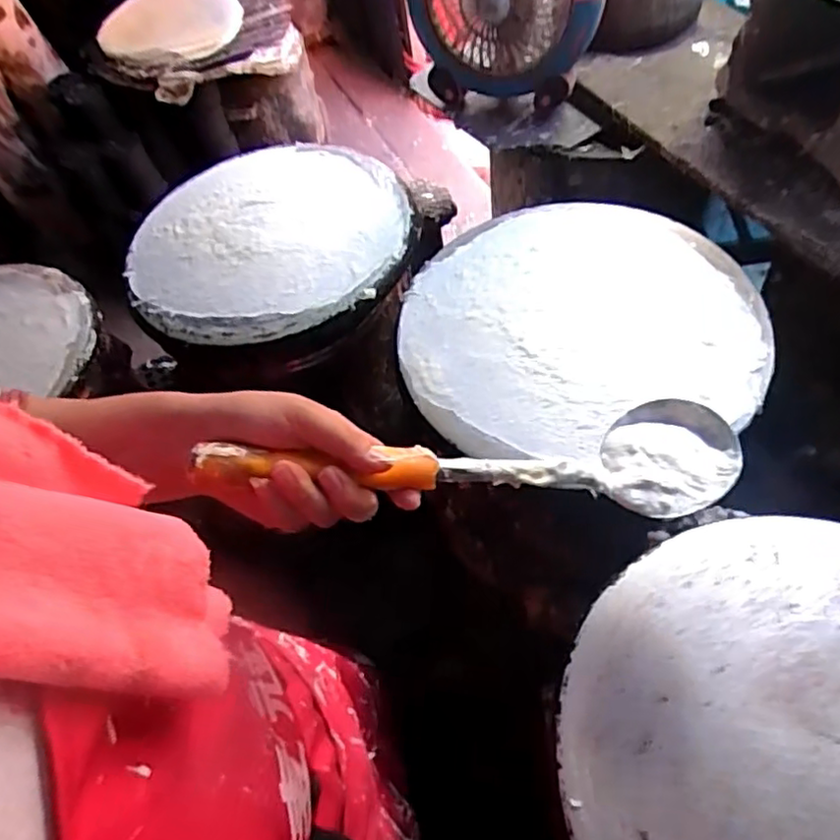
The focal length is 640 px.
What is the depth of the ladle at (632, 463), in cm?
41.7
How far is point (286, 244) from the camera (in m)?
0.814
